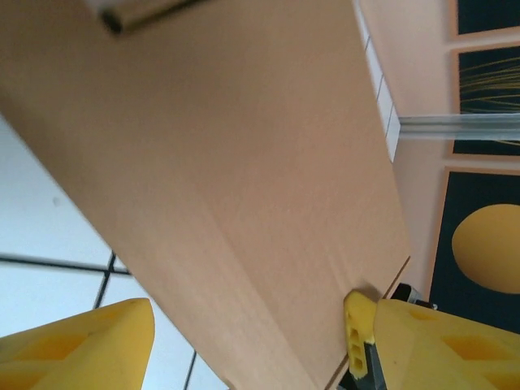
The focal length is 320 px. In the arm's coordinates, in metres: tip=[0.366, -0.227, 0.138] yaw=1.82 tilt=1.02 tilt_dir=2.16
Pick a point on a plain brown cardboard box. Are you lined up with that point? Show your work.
Plain brown cardboard box: at (214, 136)
Going straight down, the gripper lands at: (56, 240)
Gap right in the image ≈ 0.049 m
Gap up in the image ≈ 0.052 m
Image right, in the arm's axes = (cos(yaw), sin(yaw)) = (cos(1.82), sin(1.82)) = (-0.247, 0.969)
Image up, in the arm's axes = (-sin(yaw), cos(yaw)) = (-0.969, -0.247)
Move = gap right × image right + gap up × image up = 0.049 × (-0.247, 0.969) + 0.052 × (-0.969, -0.247) = (-0.062, 0.035) m
New position = tip + move = (0.366, -0.227) + (-0.062, 0.035) = (0.304, -0.192) m
Length of the move = √((-0.062)² + 0.035²) = 0.071 m
Lined up (within 0.02 m)? 0.071 ≥ 0.02, so no
